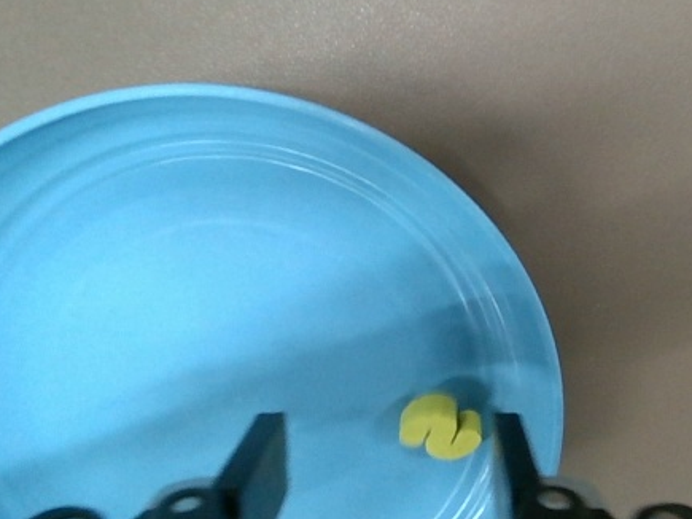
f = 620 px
Q: Vertical misalignment, gripper frame, to the round mid-blue plate at [158, 266]: how much and which way?
A. up 0.045 metres
B. down 0.045 metres
A: A. up 0.045 metres
Q: Which way should I jog the tool to line it up with the round mid-blue plate at [158, 266], left or right?
A. left
B. right
A: A. left
Q: What depth would a depth sensor at the camera report for the round mid-blue plate at [158, 266]?
A. 0.281 metres
B. 0.177 metres
A: B. 0.177 metres
